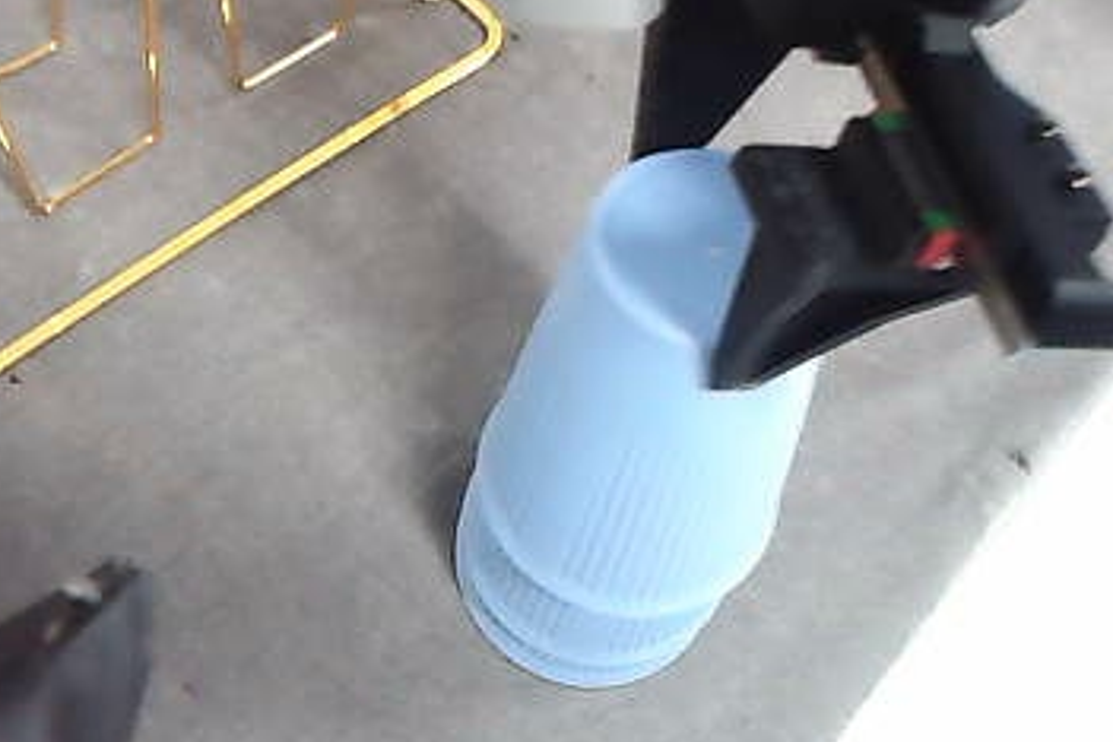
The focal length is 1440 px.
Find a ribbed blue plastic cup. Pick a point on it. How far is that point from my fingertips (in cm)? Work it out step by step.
Where the fingertips would meet: pixel (694, 594), depth ≈ 12.3 cm
Ribbed blue plastic cup: pixel (619, 508), depth ≈ 34.2 cm
Forward = object depth - fingertip depth = 34.2 - 12.3 = 21.9 cm
Right of the fingertips ≈ -1.6 cm
Down from the fingertips ≈ 3.2 cm
Distance = √(forward² + right² + down²) = √(21.9² + (-1.6)² + 3.2²) = 22.2 cm
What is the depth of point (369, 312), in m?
0.481
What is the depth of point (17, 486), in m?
0.424
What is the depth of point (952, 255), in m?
0.246
